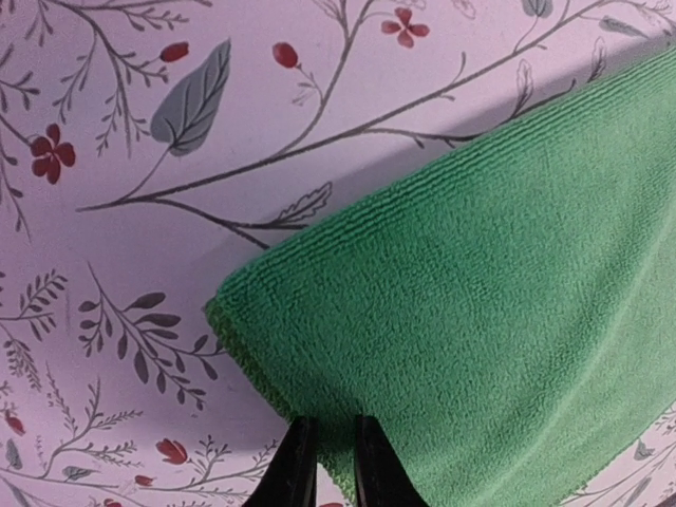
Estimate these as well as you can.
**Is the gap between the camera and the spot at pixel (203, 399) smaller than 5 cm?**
no

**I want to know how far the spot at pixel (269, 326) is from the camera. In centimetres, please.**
The camera is 8.7 cm from the spot at pixel (269, 326).

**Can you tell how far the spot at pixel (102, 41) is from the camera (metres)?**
It's about 0.079 m away.

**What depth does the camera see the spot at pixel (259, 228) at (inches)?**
It's 3.6 in away.

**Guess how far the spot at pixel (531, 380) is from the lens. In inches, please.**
It's roughly 3.7 in from the lens.

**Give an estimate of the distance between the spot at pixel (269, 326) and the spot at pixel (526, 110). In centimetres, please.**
Straight line: 9.2 cm.

